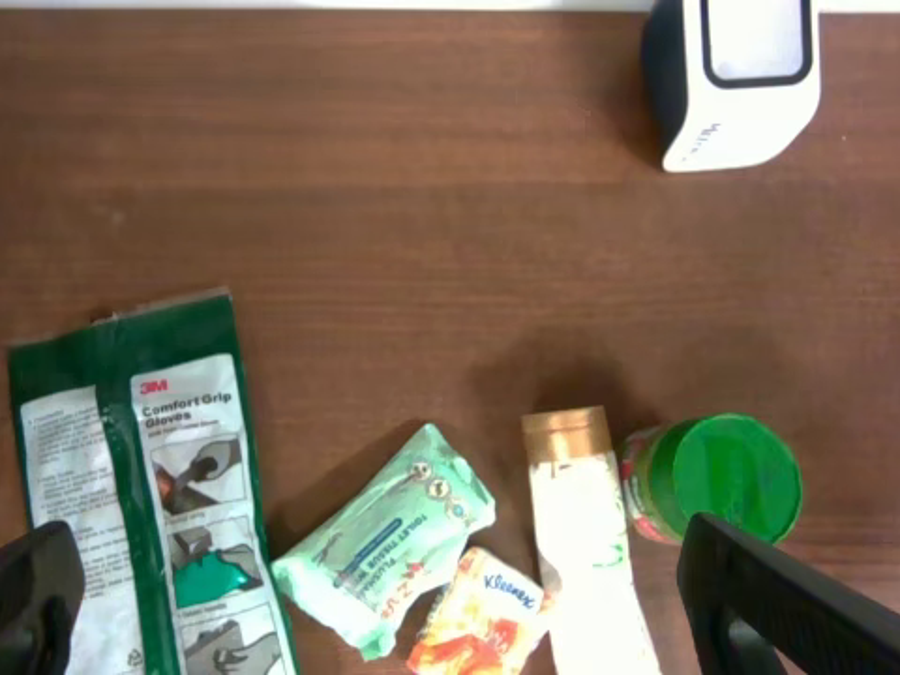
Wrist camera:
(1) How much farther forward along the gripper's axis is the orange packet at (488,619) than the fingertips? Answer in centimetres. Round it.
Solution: 16
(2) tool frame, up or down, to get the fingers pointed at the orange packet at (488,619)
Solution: down
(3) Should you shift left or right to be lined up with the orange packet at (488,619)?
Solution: right
